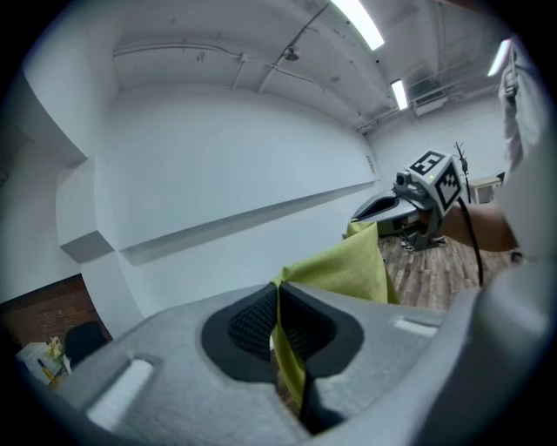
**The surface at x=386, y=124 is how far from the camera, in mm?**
Approximately 2798 millimetres

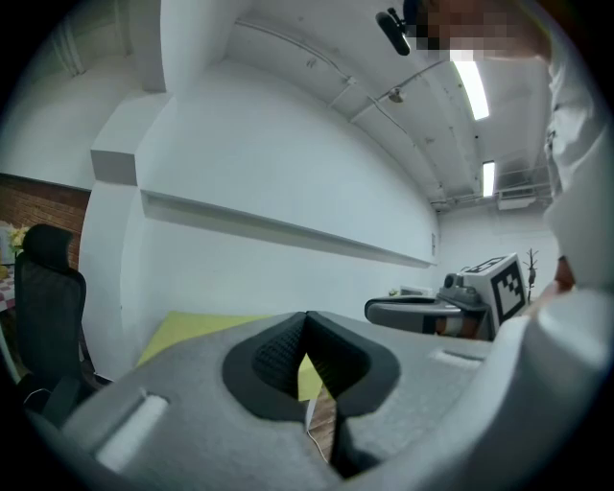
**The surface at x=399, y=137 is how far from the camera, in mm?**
Approximately 1662 millimetres

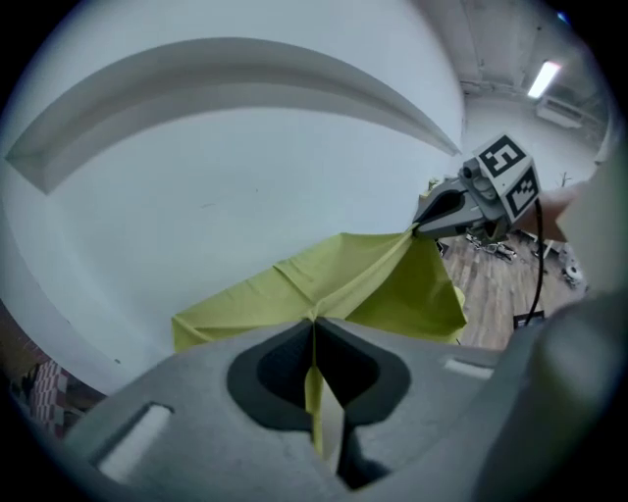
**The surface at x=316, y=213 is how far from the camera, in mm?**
Approximately 705 millimetres

